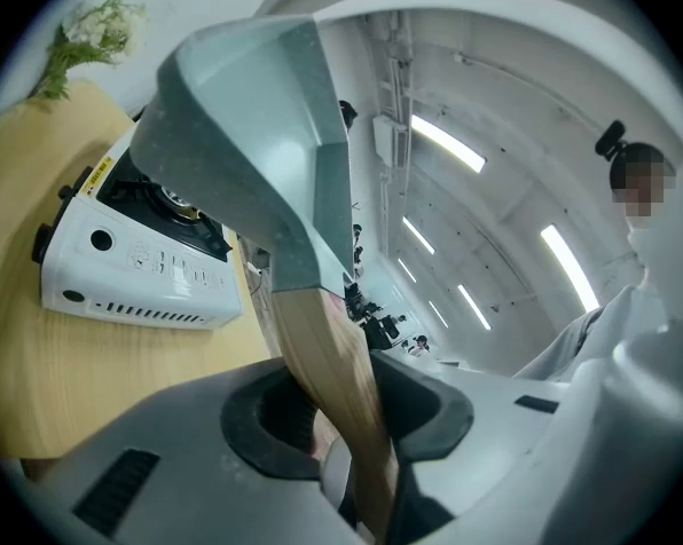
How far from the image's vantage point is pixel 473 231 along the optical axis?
3.090m

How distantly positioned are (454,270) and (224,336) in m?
5.565

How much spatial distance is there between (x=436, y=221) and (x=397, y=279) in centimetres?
279.9

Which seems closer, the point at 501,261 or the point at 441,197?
the point at 501,261

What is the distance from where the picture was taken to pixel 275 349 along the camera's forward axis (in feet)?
4.917

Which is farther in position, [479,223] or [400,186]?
[400,186]

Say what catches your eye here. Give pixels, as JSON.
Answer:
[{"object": "pan", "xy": [246, 149]}, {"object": "stove", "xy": [144, 252]}, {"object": "handle", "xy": [332, 366]}]

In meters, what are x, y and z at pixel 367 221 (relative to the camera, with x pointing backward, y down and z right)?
(-5.638, -1.719, 0.869)

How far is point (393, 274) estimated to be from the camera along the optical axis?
648.5 centimetres

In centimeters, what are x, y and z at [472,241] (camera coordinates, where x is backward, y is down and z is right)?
(-327.1, -69.0, 291.1)

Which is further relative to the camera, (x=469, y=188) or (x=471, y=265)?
(x=471, y=265)

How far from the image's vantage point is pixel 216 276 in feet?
0.730

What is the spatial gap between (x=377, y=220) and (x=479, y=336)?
16.751 feet

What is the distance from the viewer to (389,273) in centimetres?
649.6

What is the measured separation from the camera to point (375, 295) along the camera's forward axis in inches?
246.77

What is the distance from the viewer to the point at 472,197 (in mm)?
2462

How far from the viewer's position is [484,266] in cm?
328.3

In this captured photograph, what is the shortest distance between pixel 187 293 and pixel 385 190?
15.083 feet
